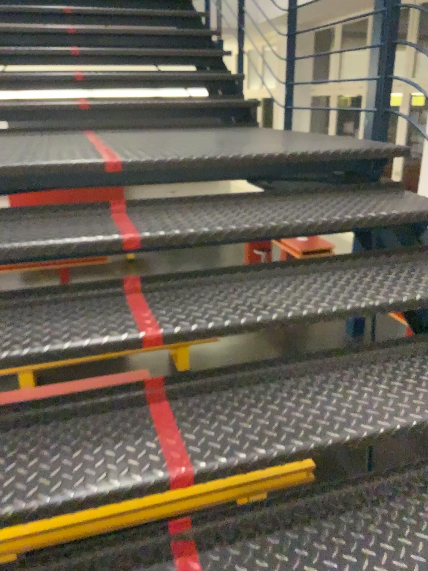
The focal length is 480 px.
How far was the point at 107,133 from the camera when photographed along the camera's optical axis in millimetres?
2480

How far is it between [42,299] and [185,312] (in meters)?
0.42

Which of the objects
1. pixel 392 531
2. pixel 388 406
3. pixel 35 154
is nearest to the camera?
pixel 392 531

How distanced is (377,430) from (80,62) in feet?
10.8

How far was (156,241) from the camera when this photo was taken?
140 centimetres

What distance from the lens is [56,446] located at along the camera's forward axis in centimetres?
105

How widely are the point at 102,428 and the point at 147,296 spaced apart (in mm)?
398

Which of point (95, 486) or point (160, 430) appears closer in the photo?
point (95, 486)

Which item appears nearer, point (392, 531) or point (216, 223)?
point (392, 531)

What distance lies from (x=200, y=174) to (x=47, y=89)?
6.49 feet

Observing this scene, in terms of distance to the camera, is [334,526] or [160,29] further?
[160,29]

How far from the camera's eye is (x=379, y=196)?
5.82 ft

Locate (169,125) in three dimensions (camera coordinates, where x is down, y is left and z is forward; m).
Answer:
(-0.96, 0.27, 2.99)

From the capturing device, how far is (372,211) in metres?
1.62

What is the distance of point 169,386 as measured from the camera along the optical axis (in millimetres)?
1259

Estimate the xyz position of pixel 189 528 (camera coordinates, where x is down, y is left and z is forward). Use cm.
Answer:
(54, 5, 104)

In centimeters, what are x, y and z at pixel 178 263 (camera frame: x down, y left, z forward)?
(-5, 11, 156)

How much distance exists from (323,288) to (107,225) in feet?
2.26

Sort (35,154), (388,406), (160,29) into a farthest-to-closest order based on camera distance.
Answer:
(160,29) > (35,154) > (388,406)

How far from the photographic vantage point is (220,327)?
1.23 meters

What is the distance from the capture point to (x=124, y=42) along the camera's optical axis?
361 centimetres

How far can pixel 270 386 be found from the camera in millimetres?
1257

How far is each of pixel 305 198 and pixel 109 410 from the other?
1008mm
